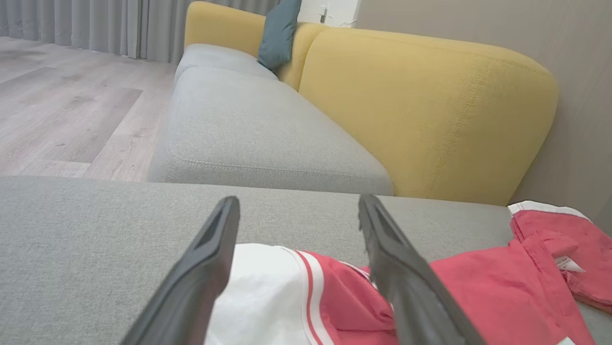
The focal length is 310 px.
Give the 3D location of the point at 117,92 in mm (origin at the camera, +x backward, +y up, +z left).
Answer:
(-1943, 519, 1230)

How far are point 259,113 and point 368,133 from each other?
347 mm

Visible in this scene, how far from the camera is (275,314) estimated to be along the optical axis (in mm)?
218

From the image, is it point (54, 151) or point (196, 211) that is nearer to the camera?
point (196, 211)

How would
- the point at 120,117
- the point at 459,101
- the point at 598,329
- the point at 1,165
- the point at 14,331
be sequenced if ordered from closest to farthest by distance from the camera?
1. the point at 14,331
2. the point at 598,329
3. the point at 459,101
4. the point at 1,165
5. the point at 120,117

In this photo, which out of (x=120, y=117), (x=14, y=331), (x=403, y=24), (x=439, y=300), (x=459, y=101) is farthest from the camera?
(x=120, y=117)

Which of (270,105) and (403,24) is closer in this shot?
(270,105)

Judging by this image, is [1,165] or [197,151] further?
[1,165]

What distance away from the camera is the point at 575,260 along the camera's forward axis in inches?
15.61

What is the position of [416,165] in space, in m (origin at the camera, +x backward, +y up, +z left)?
(-0.765, 0.017, -0.274)

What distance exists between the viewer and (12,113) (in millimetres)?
1326

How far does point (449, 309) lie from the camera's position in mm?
63

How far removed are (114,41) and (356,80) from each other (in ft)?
10.188

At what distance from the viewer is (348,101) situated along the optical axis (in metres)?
1.115

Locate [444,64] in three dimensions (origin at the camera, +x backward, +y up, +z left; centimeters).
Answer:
(-73.3, 25.6, -32.8)

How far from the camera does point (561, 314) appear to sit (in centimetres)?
32.8

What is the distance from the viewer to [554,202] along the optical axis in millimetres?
750

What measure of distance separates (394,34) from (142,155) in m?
1.075

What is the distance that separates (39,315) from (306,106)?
40.51 inches

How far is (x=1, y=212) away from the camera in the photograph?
29.5cm

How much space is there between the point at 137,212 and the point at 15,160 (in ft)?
3.483

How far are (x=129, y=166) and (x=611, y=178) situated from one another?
142.7 centimetres

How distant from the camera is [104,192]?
0.369 m
